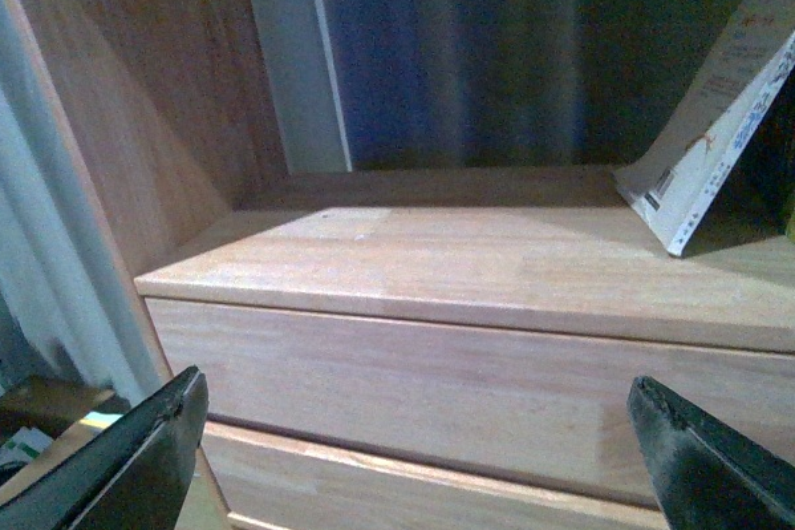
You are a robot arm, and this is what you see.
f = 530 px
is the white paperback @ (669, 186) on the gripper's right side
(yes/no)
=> yes
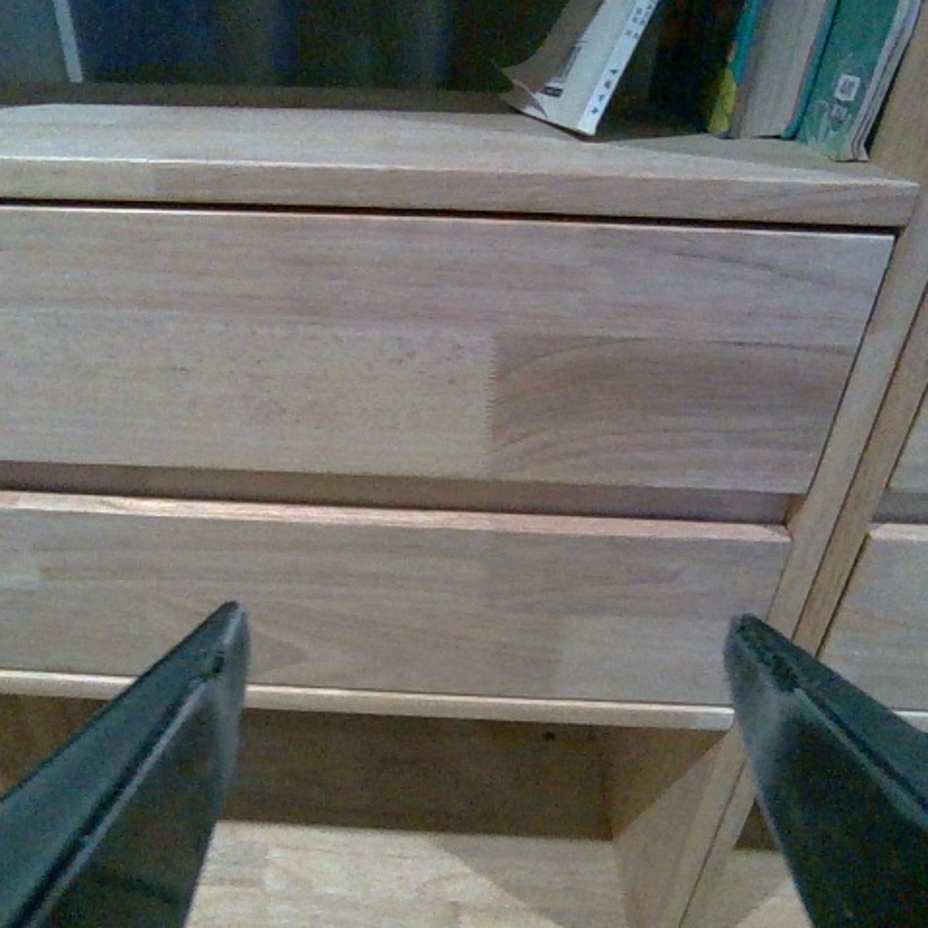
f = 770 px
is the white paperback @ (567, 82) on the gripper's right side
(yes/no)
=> yes
